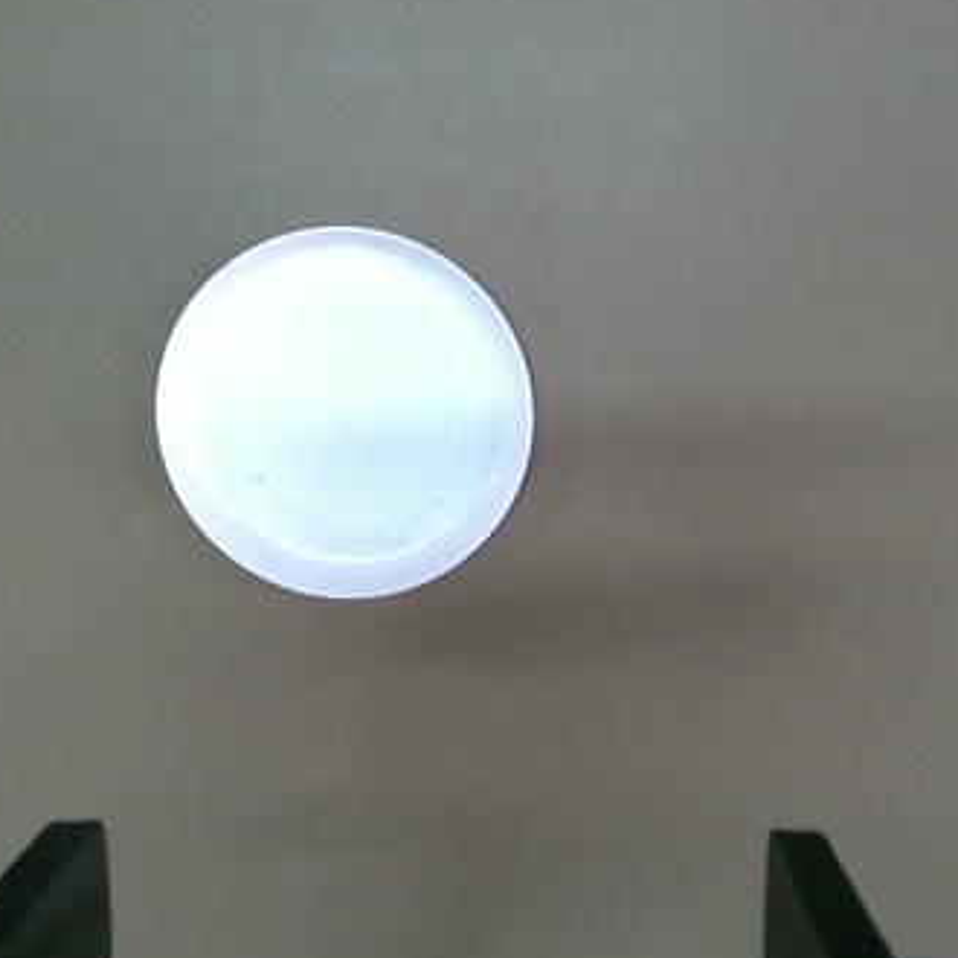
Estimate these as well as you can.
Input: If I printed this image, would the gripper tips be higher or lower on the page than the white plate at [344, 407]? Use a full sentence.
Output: In the image, the gripper tips appear lower than the white plate at [344, 407].
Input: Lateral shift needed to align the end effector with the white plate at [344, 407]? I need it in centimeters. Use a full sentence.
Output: For the fingers to line up with the white plate at [344, 407], the hand should shift 7.3 cm to the left.
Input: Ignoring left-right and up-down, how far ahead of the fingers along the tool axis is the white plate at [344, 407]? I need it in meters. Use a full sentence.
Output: Measured along the approach axis, the fingertips are short of the white plate at [344, 407] by 0.401 m.
